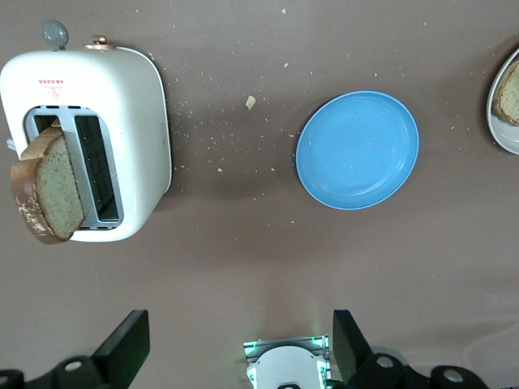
Is there more horizontal room between the plate @ <358, 146> and the right edge of the photo than between it and the left edge? -> no
Going by the picture, should the toaster be shifted left or right to make it less off-centre? -> right
Would the toaster be left of centre in a horizontally flipped copy of this image? -> no
